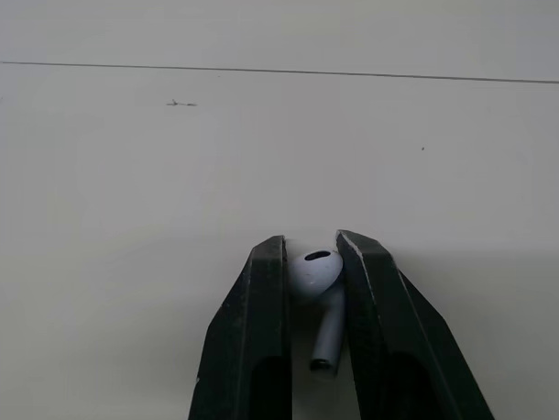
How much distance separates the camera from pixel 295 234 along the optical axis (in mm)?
104

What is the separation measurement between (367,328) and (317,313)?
2.0cm

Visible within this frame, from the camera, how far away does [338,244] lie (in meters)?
0.098

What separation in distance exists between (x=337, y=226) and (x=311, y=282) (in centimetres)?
2.8

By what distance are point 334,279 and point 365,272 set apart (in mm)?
13

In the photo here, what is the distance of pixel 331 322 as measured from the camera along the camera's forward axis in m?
0.081

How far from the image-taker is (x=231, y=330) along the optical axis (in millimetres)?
64

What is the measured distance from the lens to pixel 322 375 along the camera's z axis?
0.076m

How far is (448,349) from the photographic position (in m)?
0.060

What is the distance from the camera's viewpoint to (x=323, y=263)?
0.085m

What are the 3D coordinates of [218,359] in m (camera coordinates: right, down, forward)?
(-0.010, 0.025, 0.061)

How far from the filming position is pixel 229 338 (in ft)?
0.206

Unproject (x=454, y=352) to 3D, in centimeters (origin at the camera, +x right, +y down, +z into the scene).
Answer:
(3.0, 2.4, 6.0)

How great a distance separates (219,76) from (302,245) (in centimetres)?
9.1

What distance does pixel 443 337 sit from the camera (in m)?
0.062

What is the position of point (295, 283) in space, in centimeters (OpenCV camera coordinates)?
(0.4, 1.7, 8.3)
